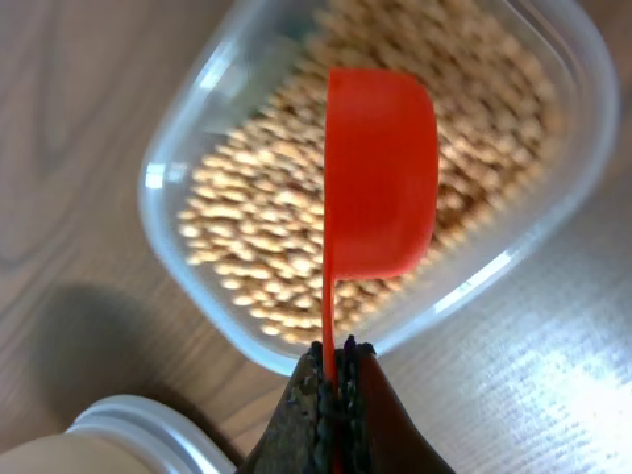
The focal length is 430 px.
[request] Along the viewing direction, how far away is point (296,54), in centimetres? Reply in plain English.
[reply] The camera depth at point (296,54) is 15.9 centimetres.
[request] Guess how far point (273,393) is from the lens. Answer in centimetres. Reply in plain English.
[reply] Point (273,393) has a depth from the camera of 26.8 centimetres.
[request] What is the true 3D distance from point (213,315) to point (619,396), in centimetres? Reply in plain English.
[reply] The actual distance between point (213,315) and point (619,396) is close to 18.6 centimetres.
[request] Find the distance between point (213,315) and the camera. Answer in centimetres. Reply in plain English.
[reply] The camera is separated from point (213,315) by 17.6 centimetres.
